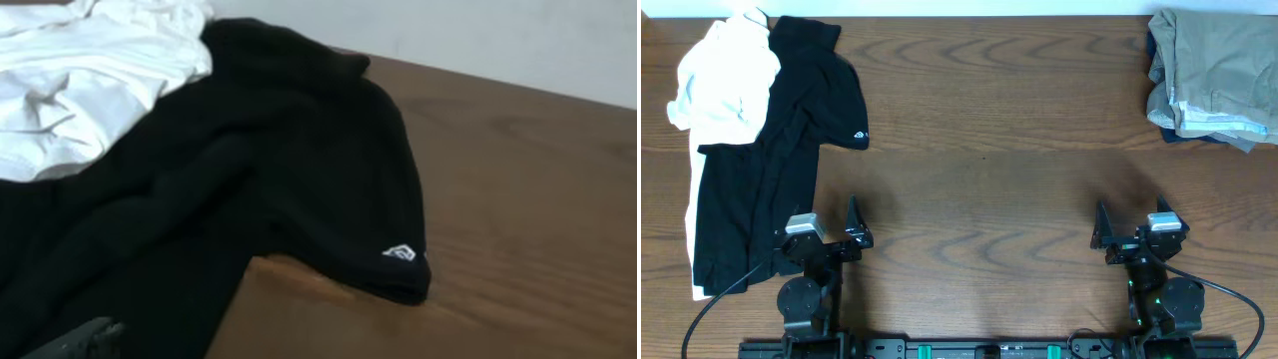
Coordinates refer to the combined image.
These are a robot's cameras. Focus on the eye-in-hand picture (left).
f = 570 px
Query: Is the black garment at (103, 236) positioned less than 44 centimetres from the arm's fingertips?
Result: Yes
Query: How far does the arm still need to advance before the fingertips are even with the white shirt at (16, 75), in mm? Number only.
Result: 290
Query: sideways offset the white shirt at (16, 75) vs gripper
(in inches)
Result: left by 10.3
